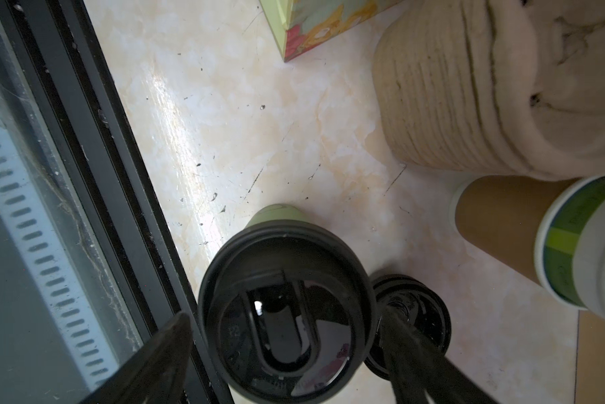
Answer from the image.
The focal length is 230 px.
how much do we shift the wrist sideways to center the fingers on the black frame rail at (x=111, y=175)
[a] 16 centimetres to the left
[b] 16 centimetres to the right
[a] 16 centimetres to the left
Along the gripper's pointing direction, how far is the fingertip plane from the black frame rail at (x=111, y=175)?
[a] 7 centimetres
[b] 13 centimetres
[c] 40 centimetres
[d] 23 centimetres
[b] 13 centimetres
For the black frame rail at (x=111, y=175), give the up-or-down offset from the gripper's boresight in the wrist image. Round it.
1 centimetre up
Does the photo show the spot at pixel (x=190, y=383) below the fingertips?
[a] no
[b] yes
[b] yes
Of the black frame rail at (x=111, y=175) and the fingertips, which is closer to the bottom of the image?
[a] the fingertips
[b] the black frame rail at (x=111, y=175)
[a] the fingertips
